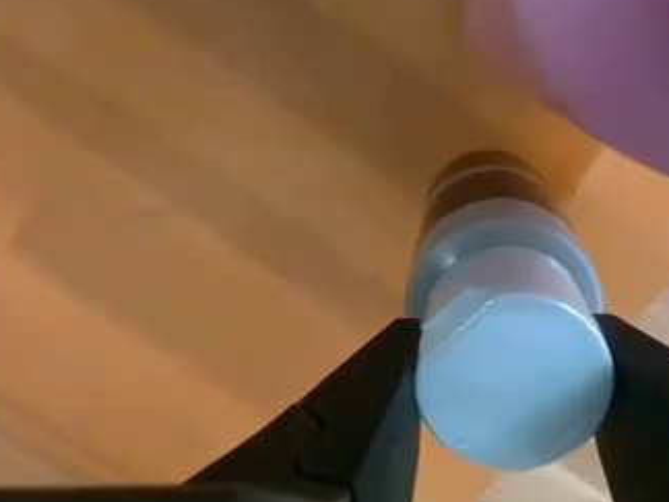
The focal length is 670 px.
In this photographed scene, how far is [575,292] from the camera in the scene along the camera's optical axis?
3.61 inches

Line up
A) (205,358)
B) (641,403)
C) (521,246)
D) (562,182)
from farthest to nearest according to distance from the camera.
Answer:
(205,358), (562,182), (521,246), (641,403)

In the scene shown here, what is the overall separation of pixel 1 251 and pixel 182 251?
55 mm

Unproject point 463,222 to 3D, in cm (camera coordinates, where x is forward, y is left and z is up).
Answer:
(11.3, -2.2, 0.5)

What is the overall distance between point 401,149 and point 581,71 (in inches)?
5.71

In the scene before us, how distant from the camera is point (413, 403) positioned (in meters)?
0.091

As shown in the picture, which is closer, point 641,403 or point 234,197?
point 641,403

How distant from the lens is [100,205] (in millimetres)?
215

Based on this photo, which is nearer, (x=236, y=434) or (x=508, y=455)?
(x=508, y=455)

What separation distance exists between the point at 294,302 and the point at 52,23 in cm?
10.5

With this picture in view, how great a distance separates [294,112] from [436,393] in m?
0.126

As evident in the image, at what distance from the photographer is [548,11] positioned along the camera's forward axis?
0.051 m

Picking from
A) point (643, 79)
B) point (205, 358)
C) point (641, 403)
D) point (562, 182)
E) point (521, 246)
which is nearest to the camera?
point (643, 79)

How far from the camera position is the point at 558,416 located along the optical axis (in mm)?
89

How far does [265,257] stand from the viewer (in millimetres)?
212

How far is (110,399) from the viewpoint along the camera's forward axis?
234mm

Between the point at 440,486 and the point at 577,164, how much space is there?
11.6cm

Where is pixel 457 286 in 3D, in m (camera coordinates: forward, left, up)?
(0.093, -0.017, -0.005)

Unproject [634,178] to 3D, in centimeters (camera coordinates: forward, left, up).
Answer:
(18.7, -8.9, 2.1)

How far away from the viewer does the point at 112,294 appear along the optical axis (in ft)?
0.732

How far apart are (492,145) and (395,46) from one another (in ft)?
0.130

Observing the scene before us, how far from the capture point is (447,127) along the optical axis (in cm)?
19.3
